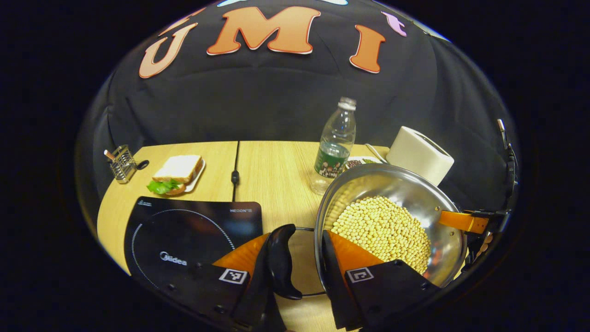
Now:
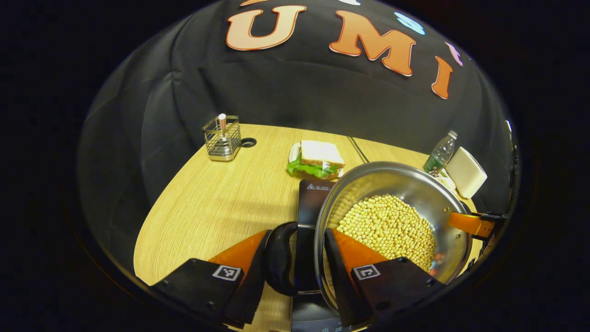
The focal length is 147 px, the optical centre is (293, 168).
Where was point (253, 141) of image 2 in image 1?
[147, 162]
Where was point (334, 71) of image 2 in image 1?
[214, 75]
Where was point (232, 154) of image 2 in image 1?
[126, 177]
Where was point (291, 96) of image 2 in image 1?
[182, 111]
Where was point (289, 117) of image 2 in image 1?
[186, 132]
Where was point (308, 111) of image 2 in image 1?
[200, 123]
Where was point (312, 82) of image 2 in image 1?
[196, 93]
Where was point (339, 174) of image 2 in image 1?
[186, 189]
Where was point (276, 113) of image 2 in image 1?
[176, 130]
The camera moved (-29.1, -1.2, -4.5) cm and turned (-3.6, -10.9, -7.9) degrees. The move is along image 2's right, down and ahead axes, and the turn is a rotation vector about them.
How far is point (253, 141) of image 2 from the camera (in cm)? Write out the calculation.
Match in image 1: (147, 162)
Lens distortion: too large to triangulate
Estimated depth ≈ 44.4 cm
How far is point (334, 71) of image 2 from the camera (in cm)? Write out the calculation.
Match in image 1: (214, 75)
Lens distortion: too large to triangulate
Estimated depth ≈ 40.6 cm
